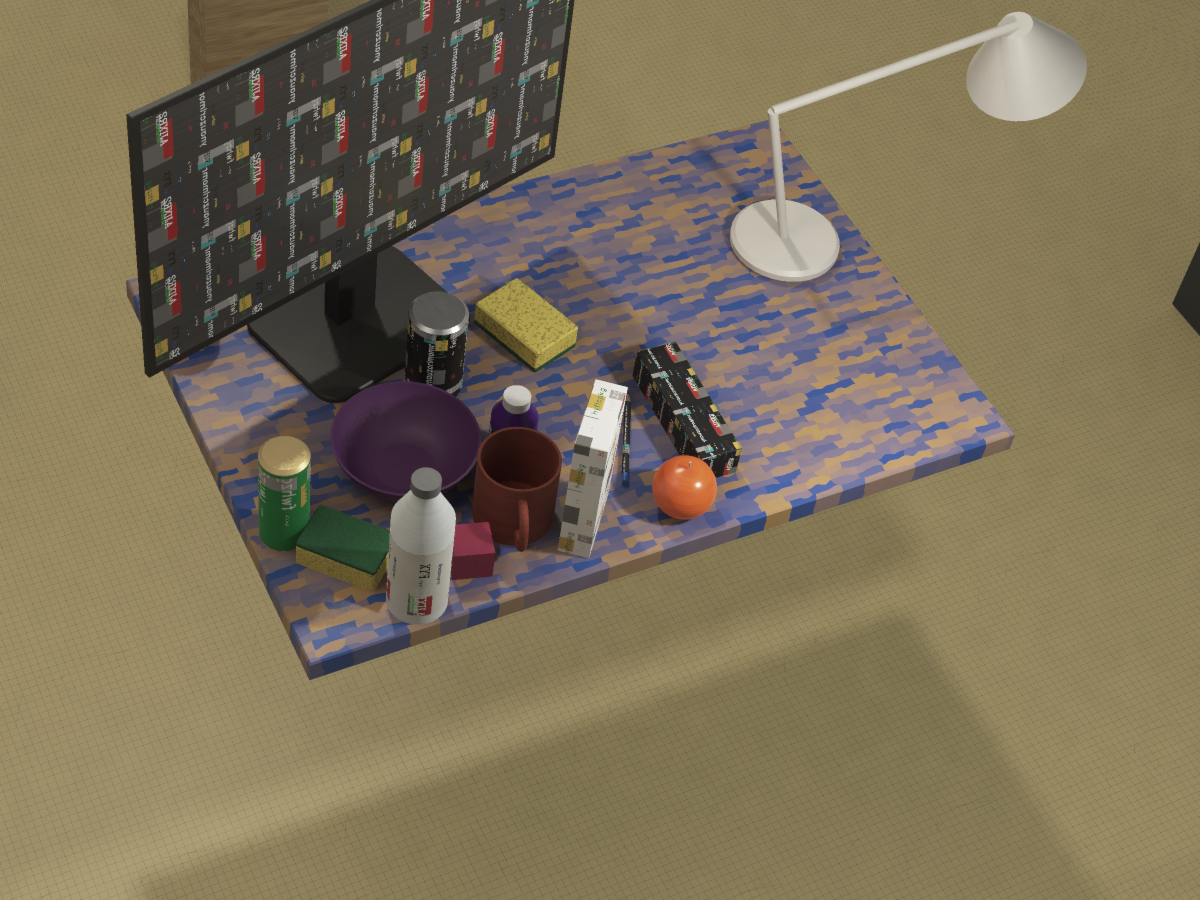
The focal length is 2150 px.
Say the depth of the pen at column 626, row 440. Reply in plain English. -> Measured from the camera, the pen at column 626, row 440 is 2.42 metres away.
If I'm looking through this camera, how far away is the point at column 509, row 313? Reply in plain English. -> The camera sees the point at column 509, row 313 at a depth of 2.49 metres.
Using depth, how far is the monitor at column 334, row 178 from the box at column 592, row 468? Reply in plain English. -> In the real scene, the monitor at column 334, row 178 and the box at column 592, row 468 are separated by 0.42 metres, point to point.
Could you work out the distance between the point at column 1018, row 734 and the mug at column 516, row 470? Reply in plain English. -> From the point at column 1018, row 734 to the mug at column 516, row 470 it is 1.17 metres.
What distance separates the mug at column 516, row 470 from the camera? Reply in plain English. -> The range from the camera to the mug at column 516, row 470 is 2.35 metres.
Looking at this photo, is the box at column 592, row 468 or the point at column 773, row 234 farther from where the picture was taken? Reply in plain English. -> Between the point at column 773, row 234 and the box at column 592, row 468, the one that lies farther from the camera is the point at column 773, row 234.
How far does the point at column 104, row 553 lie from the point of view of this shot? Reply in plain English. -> Seen from the camera, the point at column 104, row 553 lies at a depth of 3.21 metres.
